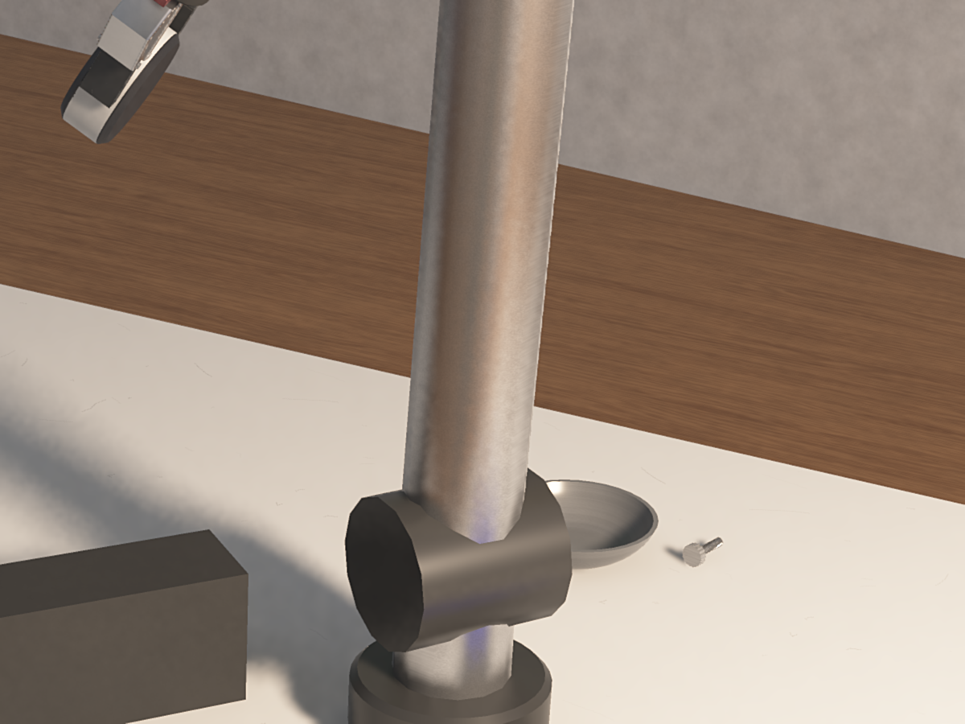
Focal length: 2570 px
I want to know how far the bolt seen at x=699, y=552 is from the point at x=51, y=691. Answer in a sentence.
distance from the bolt seen at x=699, y=552 to the point at x=51, y=691 is roughly 0.42 meters

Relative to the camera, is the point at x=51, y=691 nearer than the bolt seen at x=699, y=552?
yes

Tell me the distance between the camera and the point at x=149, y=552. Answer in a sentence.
The camera sees the point at x=149, y=552 at a depth of 1.38 meters.

